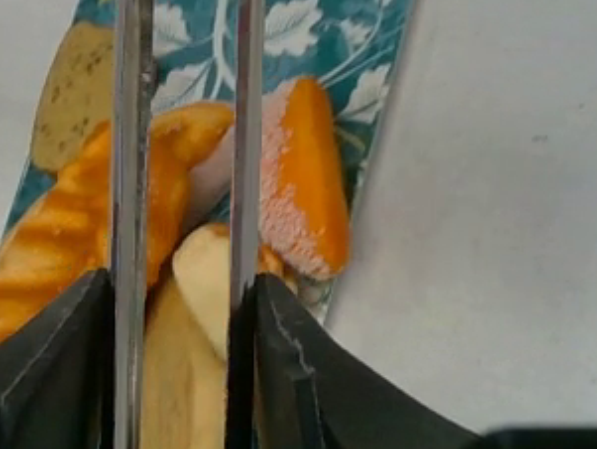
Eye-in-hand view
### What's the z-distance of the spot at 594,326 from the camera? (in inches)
about 15.1 inches

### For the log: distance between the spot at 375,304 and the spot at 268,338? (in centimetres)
about 32.4 centimetres

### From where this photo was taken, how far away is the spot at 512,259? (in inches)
about 16.0 inches

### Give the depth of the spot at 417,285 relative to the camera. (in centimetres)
about 42.5 centimetres

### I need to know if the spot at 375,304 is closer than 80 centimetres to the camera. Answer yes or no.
yes

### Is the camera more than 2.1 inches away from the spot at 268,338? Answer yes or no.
yes

